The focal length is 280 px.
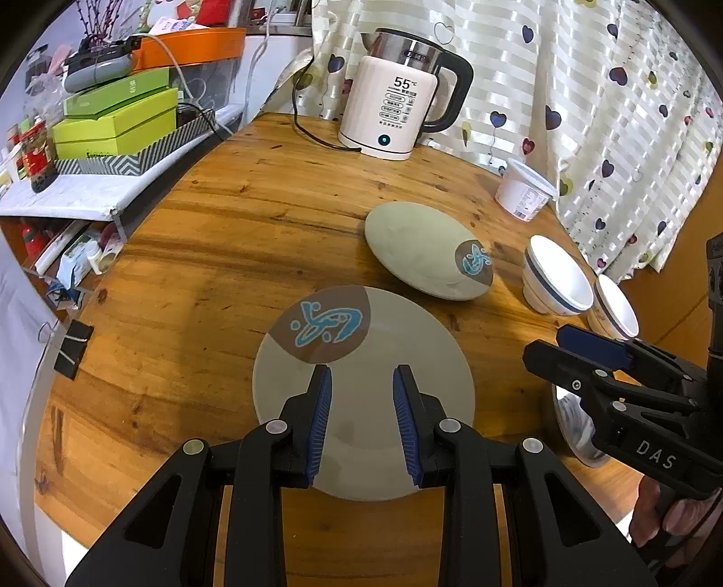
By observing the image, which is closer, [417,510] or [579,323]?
[417,510]

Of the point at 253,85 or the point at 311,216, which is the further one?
the point at 253,85

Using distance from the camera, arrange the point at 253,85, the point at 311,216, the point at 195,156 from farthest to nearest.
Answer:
the point at 253,85, the point at 195,156, the point at 311,216

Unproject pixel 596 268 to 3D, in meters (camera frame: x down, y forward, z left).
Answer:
(-0.135, 0.789, -0.931)

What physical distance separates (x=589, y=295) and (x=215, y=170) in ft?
1.67

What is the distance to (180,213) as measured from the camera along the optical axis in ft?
0.81

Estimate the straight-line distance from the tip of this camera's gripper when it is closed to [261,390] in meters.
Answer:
0.06

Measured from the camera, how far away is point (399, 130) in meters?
0.40

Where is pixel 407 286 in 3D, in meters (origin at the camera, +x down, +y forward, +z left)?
(-0.015, 0.260, -0.045)

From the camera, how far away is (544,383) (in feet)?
0.76

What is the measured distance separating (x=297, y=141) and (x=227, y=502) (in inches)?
19.36

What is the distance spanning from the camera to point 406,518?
13.8 cm

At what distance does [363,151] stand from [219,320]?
1.257 ft

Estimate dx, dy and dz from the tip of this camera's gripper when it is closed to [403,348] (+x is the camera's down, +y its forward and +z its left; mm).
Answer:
(0, 75, -34)

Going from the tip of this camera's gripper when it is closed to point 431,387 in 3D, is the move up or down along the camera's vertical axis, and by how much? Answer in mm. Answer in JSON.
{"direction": "down", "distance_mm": 26}

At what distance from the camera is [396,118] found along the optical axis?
38.1cm

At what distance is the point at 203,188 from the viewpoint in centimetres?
27.8

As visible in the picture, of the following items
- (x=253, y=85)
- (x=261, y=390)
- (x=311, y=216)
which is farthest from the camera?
(x=253, y=85)

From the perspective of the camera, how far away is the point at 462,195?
17.01 inches

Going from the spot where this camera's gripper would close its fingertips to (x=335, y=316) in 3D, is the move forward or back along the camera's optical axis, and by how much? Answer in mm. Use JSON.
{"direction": "forward", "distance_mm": 65}

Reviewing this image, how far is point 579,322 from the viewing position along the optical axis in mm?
313

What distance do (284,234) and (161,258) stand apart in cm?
12.6

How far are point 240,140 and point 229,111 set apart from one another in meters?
0.22

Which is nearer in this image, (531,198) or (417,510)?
(417,510)

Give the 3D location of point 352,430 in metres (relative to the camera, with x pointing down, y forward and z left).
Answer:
(0.083, 0.165, 0.005)

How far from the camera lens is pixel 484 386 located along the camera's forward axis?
0.700ft

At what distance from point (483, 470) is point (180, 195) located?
0.36 m
